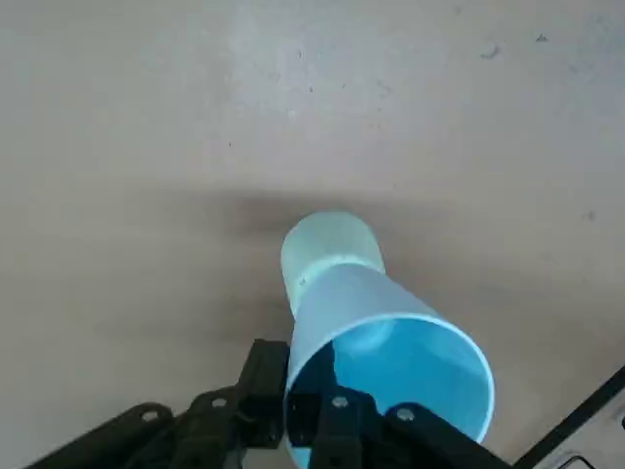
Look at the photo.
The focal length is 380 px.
How far is the surface at x=176, y=93 from me, looking through this camera (cm)? Roughly is fine. Leave out the unit.
Answer:
26
hey which is further back, the surface at x=463, y=17 or the surface at x=560, y=326
Answer:
surface at x=560, y=326
How far back from the lens is the surface at x=404, y=156 (cm)? Roughly is fine. Leave out the unit.
Answer:
27
Could you estimate how far the surface at x=163, y=340 is from the camera (cm)? Roughly is fine. Leave out the unit.
Answer:
30
Range to the surface at x=302, y=113 (cm)? Roughly is fine. Leave out the unit.
Answer:
26
Estimate the camera's range to the surface at x=410, y=230. In cm, please. Roughly is fine. Leave out the unit.
Answer:
29
Find the real distance, not the image one, between the surface at x=163, y=340 and the surface at x=176, y=93. In cm, please. Roughly is fine. Leave out the unit.
Answer:
18
